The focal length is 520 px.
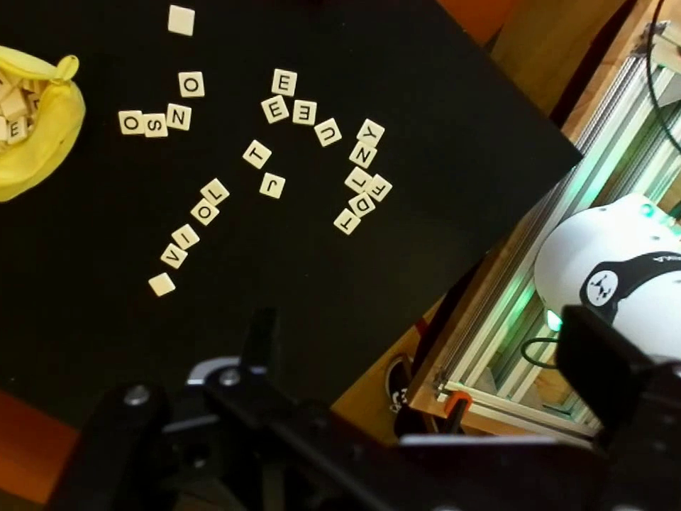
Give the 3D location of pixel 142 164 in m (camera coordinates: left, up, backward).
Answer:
(0.169, 0.078, -0.441)

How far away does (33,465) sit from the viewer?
0.600 m

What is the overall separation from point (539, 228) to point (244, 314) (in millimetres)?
342

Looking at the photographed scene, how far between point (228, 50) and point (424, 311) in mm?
298

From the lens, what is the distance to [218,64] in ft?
1.374

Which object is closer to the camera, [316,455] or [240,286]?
[316,455]

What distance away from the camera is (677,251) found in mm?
510

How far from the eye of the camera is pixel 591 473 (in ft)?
0.291

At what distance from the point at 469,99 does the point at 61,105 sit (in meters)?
0.328

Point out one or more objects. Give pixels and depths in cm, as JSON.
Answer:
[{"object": "banana-shaped pouch", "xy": [58, 131], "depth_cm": 40.0}, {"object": "letter tiles", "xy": [256, 154], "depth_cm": 44.6}]

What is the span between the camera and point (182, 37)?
1.343ft

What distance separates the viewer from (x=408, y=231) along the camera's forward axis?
48.3 centimetres

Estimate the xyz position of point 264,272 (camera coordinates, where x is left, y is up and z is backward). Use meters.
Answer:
(0.071, -0.016, -0.487)

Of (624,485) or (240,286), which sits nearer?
(624,485)

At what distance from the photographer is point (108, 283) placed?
0.479m

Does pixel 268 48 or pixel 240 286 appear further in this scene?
pixel 240 286

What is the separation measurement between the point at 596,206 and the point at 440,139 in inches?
9.70

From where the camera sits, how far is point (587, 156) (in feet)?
1.852
